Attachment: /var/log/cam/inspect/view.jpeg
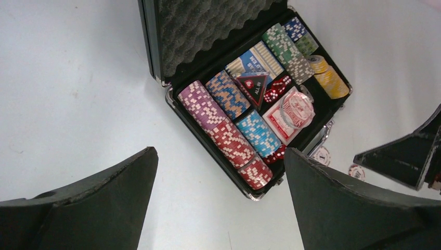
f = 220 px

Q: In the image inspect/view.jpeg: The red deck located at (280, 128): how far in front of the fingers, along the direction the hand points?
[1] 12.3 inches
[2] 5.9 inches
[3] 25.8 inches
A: [2]
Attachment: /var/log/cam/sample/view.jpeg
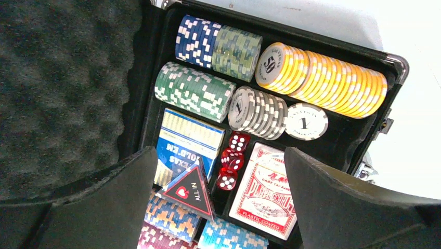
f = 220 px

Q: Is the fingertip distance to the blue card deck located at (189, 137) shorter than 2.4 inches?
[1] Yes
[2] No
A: [2]
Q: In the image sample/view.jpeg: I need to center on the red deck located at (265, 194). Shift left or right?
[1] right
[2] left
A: [1]
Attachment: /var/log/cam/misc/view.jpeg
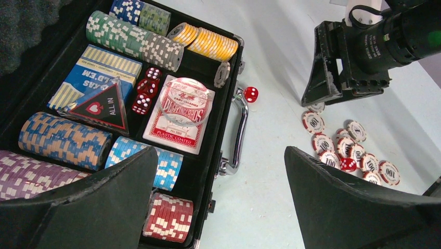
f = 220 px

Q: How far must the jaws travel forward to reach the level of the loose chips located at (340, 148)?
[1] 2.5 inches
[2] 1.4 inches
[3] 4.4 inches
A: [3]
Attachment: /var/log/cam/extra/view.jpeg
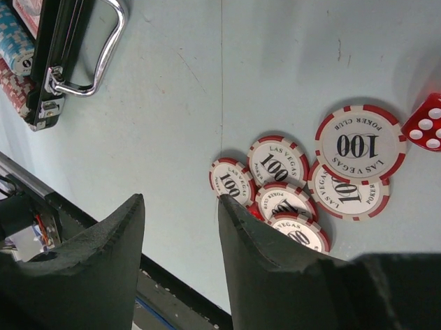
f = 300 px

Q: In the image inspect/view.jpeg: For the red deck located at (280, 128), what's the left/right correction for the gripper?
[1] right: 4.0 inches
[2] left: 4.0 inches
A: [1]
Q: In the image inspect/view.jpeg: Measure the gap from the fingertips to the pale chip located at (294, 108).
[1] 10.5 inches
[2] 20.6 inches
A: [1]
